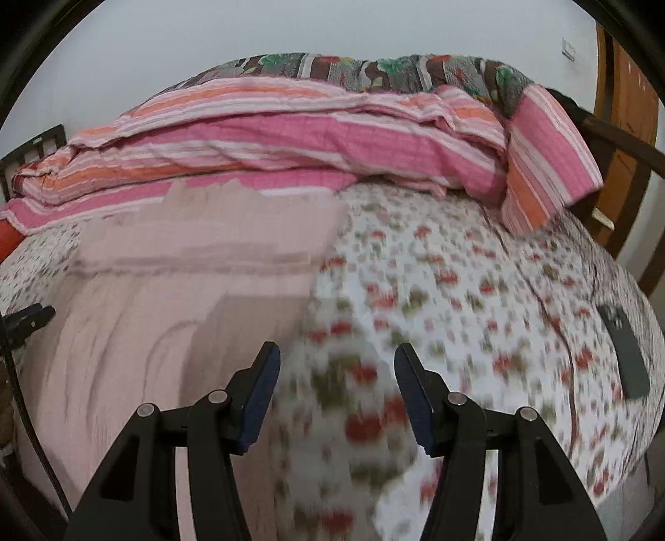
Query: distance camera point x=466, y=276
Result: about 247 mm
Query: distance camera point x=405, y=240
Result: about 301 mm
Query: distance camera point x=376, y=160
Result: about 398 mm
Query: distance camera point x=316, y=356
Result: about 163 mm
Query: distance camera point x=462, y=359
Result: about 164 mm
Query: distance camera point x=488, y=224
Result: about 387 mm
